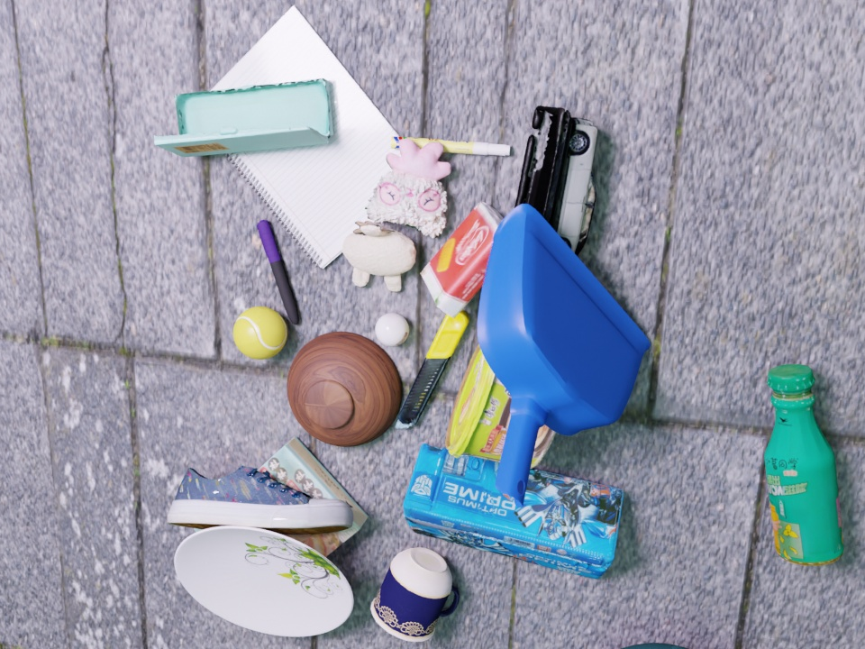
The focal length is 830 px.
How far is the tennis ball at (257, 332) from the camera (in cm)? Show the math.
Endpoints: (232, 332), (288, 332)
True span ~ 6.9 cm
Apparent span = 288 - 232 = 56 px
Distance from the camera = focal length * true span / apparent span = 830 * 6.9 / 56 = 102.3 cm
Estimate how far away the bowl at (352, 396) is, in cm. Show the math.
Endpoints: (287, 389), (403, 389)
True span ~ 14.1 cm
Apparent span = 403 - 287 = 116 px
Distance from the camera = focal length * true span / apparent span = 830 * 14.1 / 116 = 100.9 cm
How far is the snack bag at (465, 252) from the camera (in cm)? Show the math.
Endpoints: (500, 216), (432, 298)
True span ~ 11.8 cm
Apparent span = sqrt((500 - 432)**2 + (298 - 216)**2) = 107 px
Distance from the camera = focal length * true span / apparent span = 830 * 11.8 / 107 = 91.5 cm
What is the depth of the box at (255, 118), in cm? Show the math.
Endpoints: (153, 139), (334, 121)
True span ~ 20.2 cm
Apparent span = sqrt((334 - 153)**2 + (139 - 121)**2) = 182 px
Distance from the camera = focal length * true span / apparent span = 830 * 20.2 / 182 = 92.1 cm
